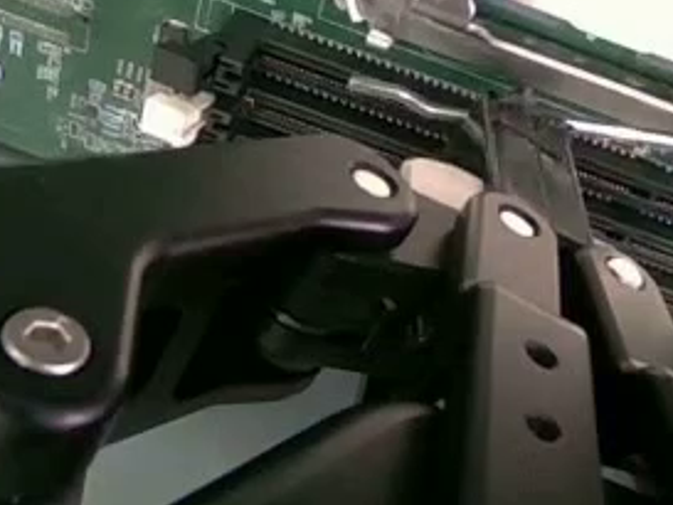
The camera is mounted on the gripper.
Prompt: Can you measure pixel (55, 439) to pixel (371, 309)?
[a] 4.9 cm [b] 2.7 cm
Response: [a] 4.9 cm

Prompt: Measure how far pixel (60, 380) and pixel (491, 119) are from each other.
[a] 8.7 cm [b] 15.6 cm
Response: [a] 8.7 cm

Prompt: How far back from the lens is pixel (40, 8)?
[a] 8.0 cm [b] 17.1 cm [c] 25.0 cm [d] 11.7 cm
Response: [b] 17.1 cm

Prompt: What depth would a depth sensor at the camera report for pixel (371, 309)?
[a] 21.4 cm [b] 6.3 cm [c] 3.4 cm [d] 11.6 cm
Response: [d] 11.6 cm

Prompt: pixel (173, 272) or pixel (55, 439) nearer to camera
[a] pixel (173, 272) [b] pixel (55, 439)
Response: [b] pixel (55, 439)

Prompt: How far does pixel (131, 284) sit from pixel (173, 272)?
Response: 0.9 cm.

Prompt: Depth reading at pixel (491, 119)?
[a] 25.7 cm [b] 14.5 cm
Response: [b] 14.5 cm

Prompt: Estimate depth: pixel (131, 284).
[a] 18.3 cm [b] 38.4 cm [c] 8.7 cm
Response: [c] 8.7 cm

